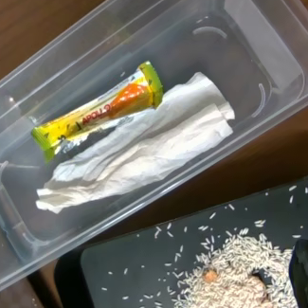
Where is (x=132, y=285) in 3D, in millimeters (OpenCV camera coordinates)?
(-22, 133, 309)

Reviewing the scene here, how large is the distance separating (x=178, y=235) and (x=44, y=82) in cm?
20.3

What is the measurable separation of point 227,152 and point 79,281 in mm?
201

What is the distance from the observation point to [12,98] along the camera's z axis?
0.929 feet

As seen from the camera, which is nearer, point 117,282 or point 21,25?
point 117,282

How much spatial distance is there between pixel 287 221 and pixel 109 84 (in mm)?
212

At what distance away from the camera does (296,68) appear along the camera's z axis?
0.752 feet

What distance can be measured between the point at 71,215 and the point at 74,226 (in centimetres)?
1.2

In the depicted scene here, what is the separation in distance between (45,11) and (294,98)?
271 mm

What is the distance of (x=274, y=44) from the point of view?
0.780 feet

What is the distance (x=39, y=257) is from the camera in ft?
1.045

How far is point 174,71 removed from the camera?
0.304 meters

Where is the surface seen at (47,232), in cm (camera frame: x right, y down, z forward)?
(-11.4, 8.4, 32.2)

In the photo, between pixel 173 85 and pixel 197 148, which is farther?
pixel 173 85

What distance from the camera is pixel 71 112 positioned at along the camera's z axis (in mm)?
292

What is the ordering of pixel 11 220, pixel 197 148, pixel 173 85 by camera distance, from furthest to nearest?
pixel 11 220, pixel 173 85, pixel 197 148

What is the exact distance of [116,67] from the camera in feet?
1.018

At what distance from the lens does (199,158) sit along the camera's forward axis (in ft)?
0.936

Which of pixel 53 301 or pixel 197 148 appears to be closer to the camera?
pixel 197 148

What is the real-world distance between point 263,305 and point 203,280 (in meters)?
0.057

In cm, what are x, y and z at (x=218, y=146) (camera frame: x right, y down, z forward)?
(5.8, -0.7, 28.4)

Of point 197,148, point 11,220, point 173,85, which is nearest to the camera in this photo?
point 197,148

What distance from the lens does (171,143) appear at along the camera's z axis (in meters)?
0.276
